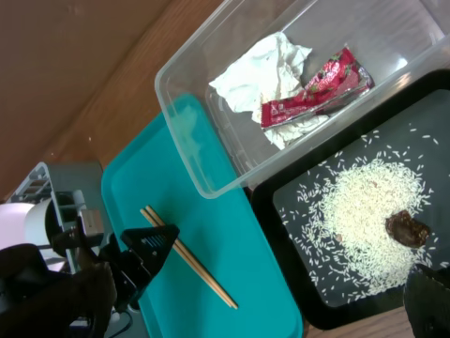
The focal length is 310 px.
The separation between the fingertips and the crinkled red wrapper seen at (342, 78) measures 31 centimeters.
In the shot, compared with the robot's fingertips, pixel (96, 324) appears lower.
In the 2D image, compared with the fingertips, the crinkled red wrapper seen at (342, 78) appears higher.
